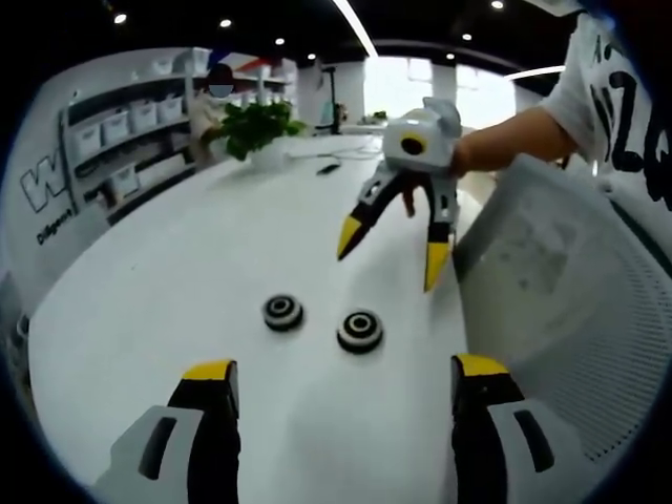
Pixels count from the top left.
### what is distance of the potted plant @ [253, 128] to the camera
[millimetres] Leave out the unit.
669

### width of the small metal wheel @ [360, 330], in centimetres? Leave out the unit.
4.2

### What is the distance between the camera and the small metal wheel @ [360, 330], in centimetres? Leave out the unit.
19.6

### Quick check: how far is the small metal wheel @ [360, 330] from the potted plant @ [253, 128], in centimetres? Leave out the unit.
79.3

